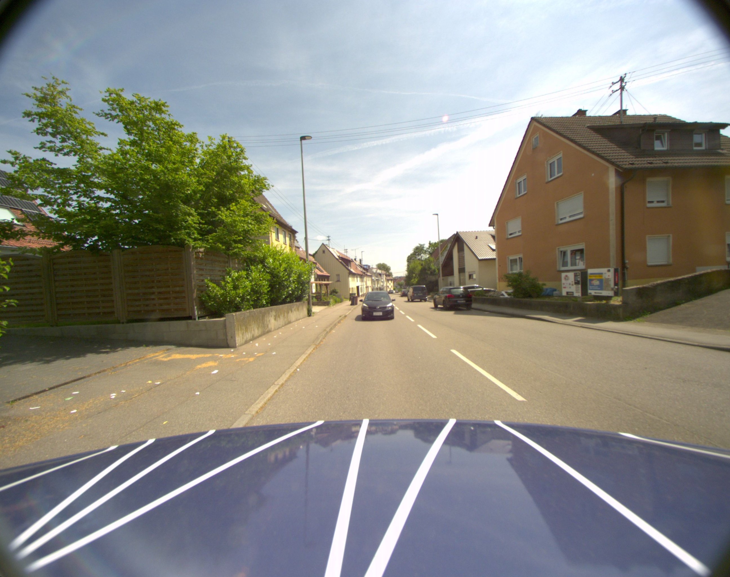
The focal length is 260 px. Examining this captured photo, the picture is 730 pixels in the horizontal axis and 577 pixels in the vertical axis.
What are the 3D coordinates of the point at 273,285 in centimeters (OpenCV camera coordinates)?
(-358, -22, 988)

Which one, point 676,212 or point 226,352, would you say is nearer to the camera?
point 226,352

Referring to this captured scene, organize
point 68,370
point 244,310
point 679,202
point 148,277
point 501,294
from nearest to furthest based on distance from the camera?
point 68,370, point 148,277, point 244,310, point 679,202, point 501,294

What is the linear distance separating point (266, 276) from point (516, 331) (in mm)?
9798

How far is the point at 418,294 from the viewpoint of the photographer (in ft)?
98.8

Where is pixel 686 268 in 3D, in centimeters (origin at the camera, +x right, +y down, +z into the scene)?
(1574, -114, 1261)

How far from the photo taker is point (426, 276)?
4700 centimetres

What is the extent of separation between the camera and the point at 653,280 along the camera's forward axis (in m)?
12.5

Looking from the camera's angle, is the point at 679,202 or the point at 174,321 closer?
the point at 174,321

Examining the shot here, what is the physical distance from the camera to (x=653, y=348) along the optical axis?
6375mm

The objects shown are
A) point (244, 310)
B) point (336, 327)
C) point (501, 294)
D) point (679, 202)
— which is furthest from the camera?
point (501, 294)

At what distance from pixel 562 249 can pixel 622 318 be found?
7953mm

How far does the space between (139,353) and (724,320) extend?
1593cm

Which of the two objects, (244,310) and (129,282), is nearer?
(129,282)

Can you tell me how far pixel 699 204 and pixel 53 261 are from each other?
25465 millimetres

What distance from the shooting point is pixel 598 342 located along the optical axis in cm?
714

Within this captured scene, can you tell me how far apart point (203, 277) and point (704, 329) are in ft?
46.4

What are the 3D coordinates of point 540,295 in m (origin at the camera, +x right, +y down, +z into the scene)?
(10.49, 0.28, 15.46)

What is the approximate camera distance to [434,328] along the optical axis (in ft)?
34.5

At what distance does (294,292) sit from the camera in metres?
11.6

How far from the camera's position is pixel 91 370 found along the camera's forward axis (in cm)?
505

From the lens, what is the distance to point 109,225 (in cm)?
665

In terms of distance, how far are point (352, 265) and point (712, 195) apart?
46489 mm
